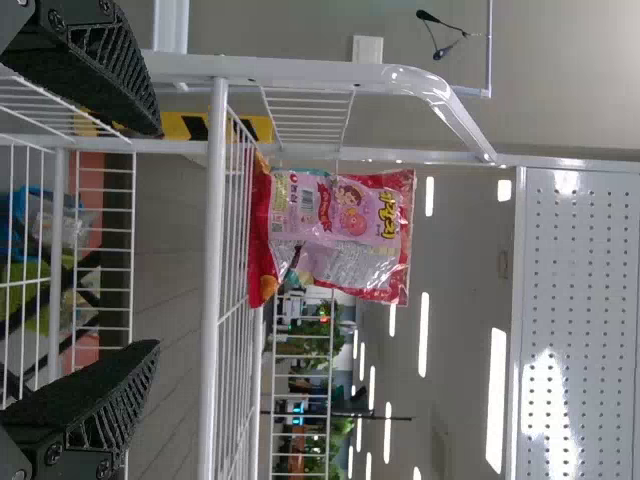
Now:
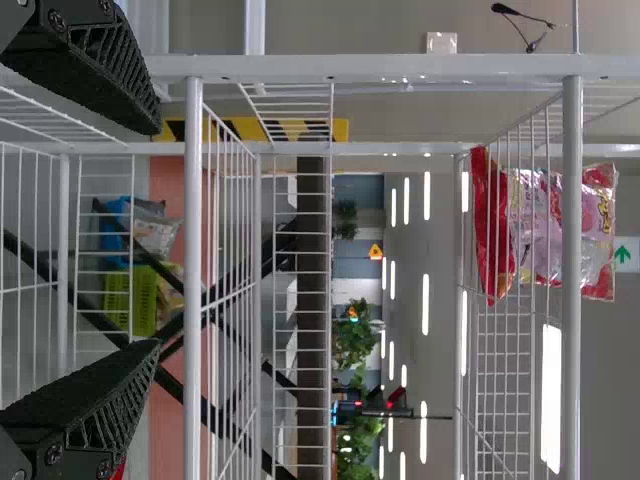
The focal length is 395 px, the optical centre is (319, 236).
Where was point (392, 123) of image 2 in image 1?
[365, 126]
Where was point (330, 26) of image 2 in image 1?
[307, 25]
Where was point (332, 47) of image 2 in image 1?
[308, 47]
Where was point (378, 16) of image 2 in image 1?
[355, 19]
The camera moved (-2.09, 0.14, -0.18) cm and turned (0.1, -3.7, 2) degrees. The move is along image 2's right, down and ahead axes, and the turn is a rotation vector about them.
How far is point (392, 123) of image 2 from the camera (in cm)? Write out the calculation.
In image 1: (365, 126)
Lens distortion: small
With the camera's turn undone = (365, 126) rotated by (-0.1, 3.7, -2) degrees = (387, 124)
Parallax in x = 387 - 392 = -5 px, too small to triangulate
Depth ~ 152.3 cm
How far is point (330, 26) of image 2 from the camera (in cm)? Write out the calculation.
In image 1: (307, 25)
Lens distortion: small
With the camera's turn undone = (307, 25) rotated by (-0.1, 3.7, -2) degrees = (325, 26)
Parallax in x = 325 - 330 = -5 px, too small to triangulate
Depth ~ 153.2 cm
